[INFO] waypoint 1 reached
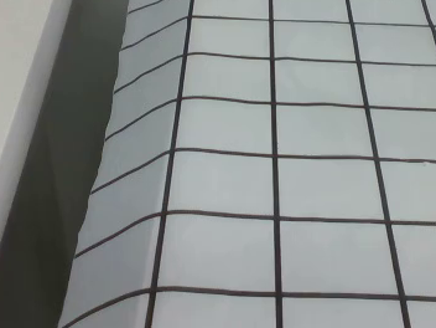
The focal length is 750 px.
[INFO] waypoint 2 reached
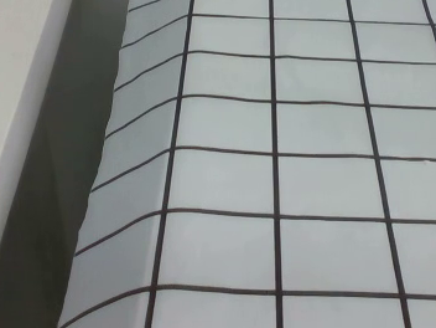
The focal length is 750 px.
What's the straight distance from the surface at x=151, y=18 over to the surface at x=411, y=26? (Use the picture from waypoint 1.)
~16 centimeters.

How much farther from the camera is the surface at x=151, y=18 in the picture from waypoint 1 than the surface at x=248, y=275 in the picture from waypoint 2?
16 centimeters.

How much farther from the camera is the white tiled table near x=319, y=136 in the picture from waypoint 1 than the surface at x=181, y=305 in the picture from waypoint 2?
8 centimeters.

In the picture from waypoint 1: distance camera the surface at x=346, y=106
~40 centimeters.

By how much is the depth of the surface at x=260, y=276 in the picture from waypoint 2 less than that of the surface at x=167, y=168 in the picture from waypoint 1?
5 centimeters.

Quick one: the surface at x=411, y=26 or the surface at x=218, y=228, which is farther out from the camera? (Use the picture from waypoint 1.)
The surface at x=411, y=26.

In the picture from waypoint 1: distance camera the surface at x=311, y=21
~46 centimeters.

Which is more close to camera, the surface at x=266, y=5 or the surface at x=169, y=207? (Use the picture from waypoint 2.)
The surface at x=169, y=207.

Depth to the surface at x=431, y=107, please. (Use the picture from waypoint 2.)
~40 centimeters.

